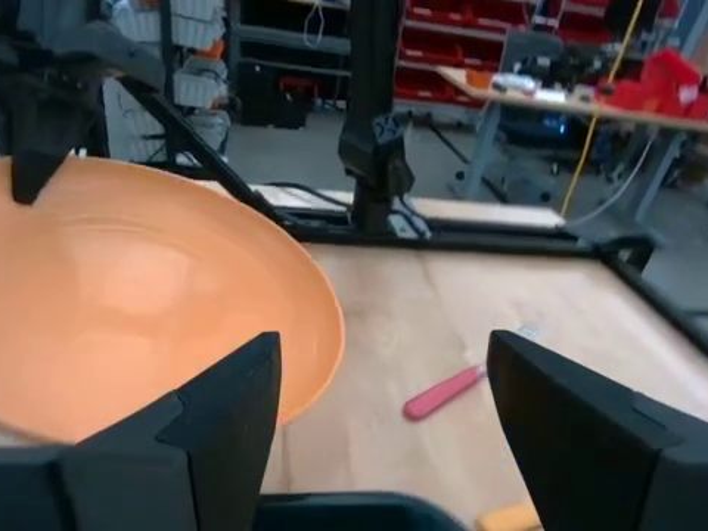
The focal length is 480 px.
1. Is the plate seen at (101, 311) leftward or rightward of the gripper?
Left.
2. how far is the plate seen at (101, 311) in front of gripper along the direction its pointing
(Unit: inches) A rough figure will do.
7 in.
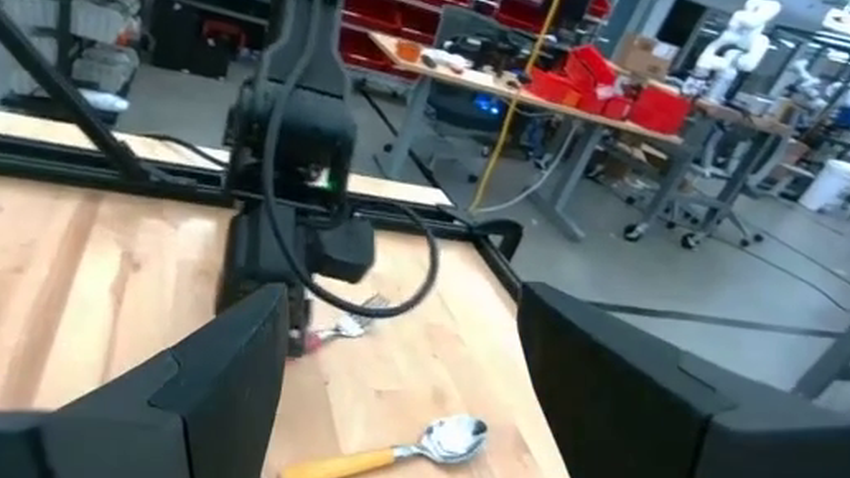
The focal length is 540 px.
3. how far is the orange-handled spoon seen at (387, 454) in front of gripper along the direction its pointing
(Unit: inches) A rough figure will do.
9 in.
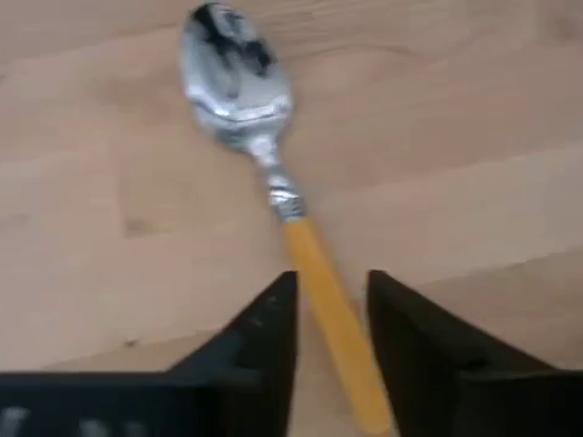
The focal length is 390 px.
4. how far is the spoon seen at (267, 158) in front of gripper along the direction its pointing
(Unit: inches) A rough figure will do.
3 in.
